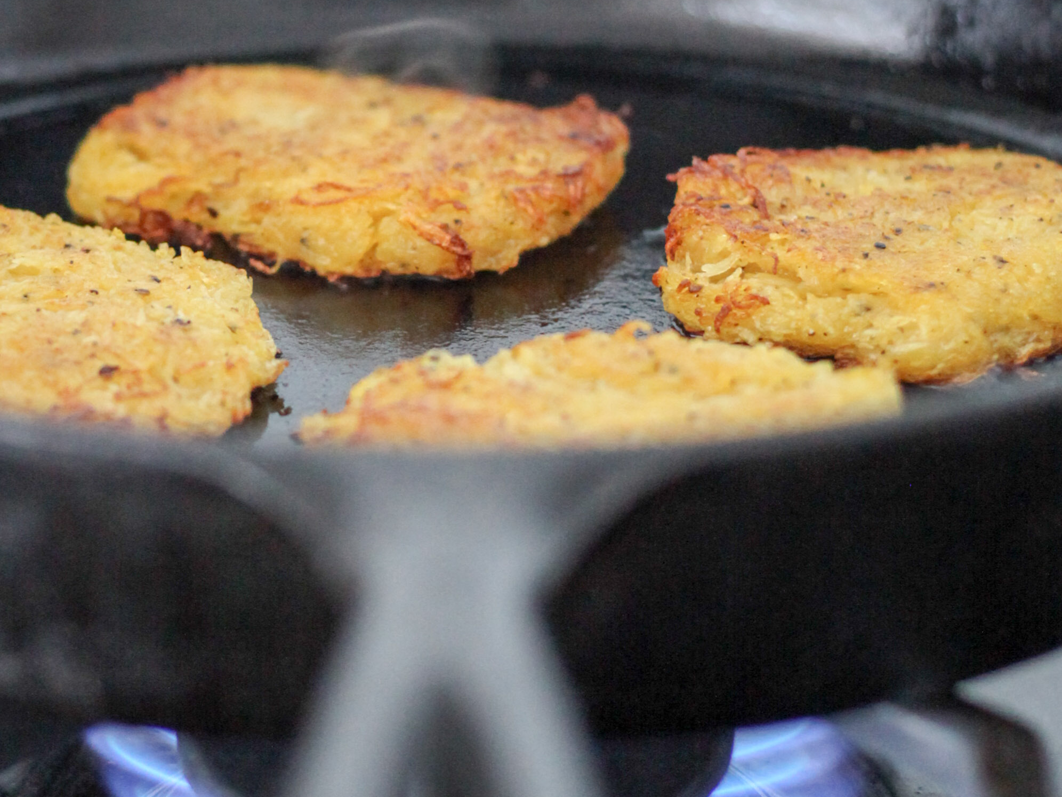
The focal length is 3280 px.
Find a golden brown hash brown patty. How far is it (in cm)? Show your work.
Location: (602, 393)
Edge pixels: (298, 428), (896, 383)
Size in the image = sqrt((896 - 298)^2 + (428 - 383)^2) = 600 px
Physical size: about 8.3 cm
Distance from the camera = focal length * physical size / size in the image = 3280 * 8.3 / 600 = 45.4 cm
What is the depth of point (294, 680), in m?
0.373
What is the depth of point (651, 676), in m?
0.377
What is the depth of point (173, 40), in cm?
61.2
